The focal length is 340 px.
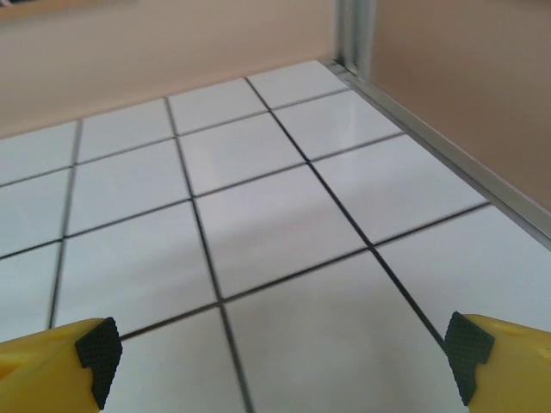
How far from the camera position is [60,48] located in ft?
1.201

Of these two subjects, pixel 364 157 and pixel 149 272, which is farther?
pixel 364 157

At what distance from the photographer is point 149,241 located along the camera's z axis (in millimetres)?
242

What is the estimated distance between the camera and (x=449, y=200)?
0.239 m

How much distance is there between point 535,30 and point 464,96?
0.074 metres

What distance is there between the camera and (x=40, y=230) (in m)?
0.263

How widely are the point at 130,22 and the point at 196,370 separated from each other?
373 millimetres

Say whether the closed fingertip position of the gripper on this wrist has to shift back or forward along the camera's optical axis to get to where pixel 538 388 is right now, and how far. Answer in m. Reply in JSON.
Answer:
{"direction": "back", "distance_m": 0.031}

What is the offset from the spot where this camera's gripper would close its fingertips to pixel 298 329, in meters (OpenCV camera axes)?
(0.010, 0.030, 0.091)

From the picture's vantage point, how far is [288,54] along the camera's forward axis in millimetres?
450

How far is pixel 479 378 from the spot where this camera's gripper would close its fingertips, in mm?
48

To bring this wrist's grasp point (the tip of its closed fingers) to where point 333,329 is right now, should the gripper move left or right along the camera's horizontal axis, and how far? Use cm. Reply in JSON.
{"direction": "right", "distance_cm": 2.9}

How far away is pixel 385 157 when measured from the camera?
0.924 feet

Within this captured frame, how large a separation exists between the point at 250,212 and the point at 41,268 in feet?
0.494

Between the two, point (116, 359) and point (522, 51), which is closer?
point (116, 359)

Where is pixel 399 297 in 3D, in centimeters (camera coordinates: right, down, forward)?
(7.0, 4.9, 19.1)

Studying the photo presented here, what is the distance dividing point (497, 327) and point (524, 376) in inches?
0.57

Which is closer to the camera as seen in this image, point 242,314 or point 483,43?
point 242,314

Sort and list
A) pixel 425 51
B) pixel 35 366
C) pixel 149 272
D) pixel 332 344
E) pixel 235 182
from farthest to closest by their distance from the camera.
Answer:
pixel 425 51 → pixel 235 182 → pixel 149 272 → pixel 332 344 → pixel 35 366

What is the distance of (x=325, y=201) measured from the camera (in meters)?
0.252

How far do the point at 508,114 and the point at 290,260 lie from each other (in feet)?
0.724

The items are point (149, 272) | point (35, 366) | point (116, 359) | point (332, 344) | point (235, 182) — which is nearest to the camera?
point (35, 366)

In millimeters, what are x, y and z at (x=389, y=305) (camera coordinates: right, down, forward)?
(64, 53, 188)

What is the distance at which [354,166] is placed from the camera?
0.908 ft

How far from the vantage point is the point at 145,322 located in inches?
7.74

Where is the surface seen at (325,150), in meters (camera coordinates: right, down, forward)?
(0.044, -0.052, 0.297)

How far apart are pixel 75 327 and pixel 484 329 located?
0.097m
